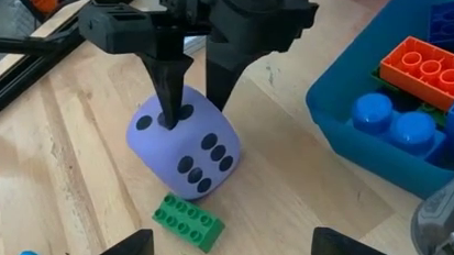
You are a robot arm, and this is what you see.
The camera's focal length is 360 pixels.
Jaw opening for the small green plastic brick seen at [187, 221], in centimetres? Answer in JSON. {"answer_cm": 3.2}
Quick one: is the die seen at [189, 153] under 20cm wide? Answer in JSON. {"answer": true}
Judging from the image, how far is the teal bin seen at [345, 81] from the small green plastic brick seen at [187, 221], in centimetres? Answer in JSON. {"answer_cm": 18.0}
Work out how far the small green plastic brick seen at [187, 221] is from the camera's viewpoint. (Unit: centimetres) Answer in JSON. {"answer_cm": 32.6}
